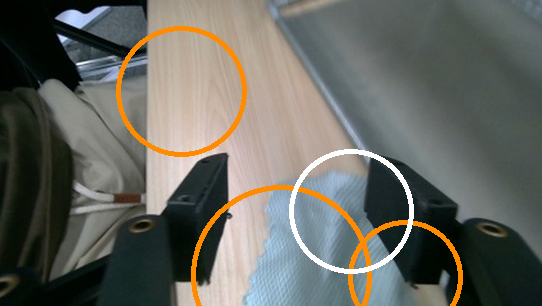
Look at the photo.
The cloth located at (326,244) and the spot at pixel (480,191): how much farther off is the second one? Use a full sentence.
The depth of the spot at pixel (480,191) exceeds that of the cloth located at (326,244) by 34 mm.

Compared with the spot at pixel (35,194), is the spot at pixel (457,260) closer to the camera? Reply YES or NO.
YES

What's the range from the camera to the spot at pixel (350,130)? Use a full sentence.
The spot at pixel (350,130) appears at a camera distance of 248 mm.

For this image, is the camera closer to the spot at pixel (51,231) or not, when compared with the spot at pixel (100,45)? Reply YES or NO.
YES

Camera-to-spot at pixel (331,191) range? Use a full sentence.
The spot at pixel (331,191) is at a depth of 180 mm.

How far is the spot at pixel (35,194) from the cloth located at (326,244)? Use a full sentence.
The 3D distance between the spot at pixel (35,194) and the cloth located at (326,244) comes to 282 mm.

